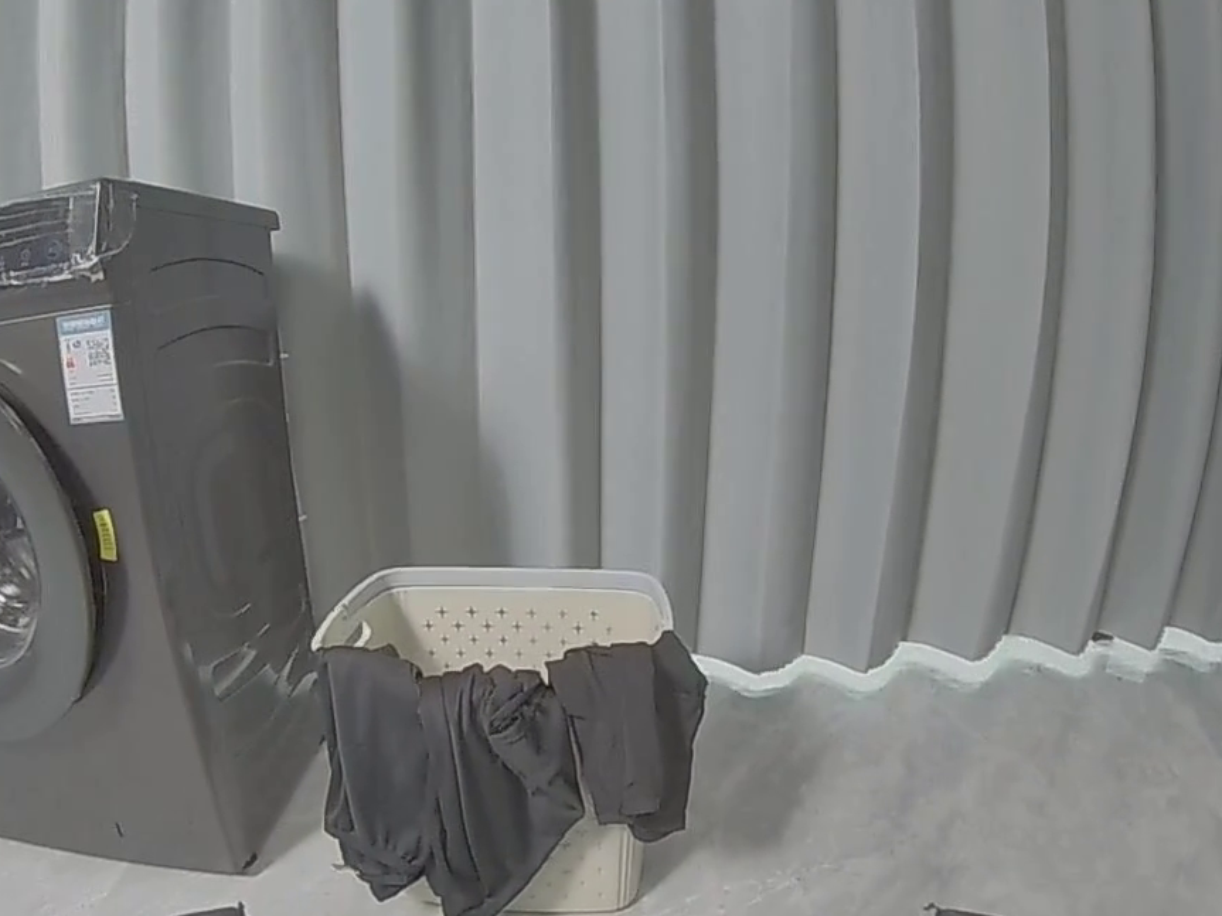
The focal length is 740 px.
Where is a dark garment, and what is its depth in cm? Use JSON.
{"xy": [632, 697], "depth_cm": 66.2}
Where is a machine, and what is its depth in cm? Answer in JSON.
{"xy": [37, 402], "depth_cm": 65.1}
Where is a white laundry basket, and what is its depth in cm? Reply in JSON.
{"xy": [434, 613], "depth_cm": 96.0}
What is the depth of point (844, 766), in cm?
107.6
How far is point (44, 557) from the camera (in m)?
0.68
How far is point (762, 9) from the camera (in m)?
0.97
